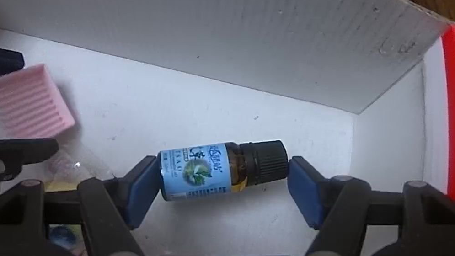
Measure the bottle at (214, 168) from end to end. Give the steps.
Real size ~ 5.4 cm
Edge pixels: (161, 176), (287, 159)
Size in pixels = sqrt((287 - 161)**2 + (176 - 159)**2) = 127 px
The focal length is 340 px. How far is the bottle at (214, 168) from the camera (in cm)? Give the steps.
Depth = focal length * real size / size in pixels = 340 * 5.4 / 127 = 14.5 cm
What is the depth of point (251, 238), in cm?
17.9
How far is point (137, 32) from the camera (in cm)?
18.5
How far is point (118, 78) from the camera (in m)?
0.210
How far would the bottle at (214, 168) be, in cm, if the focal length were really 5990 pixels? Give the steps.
Depth = focal length * real size / size in pixels = 5990 * 5.4 / 127 = 254.7 cm
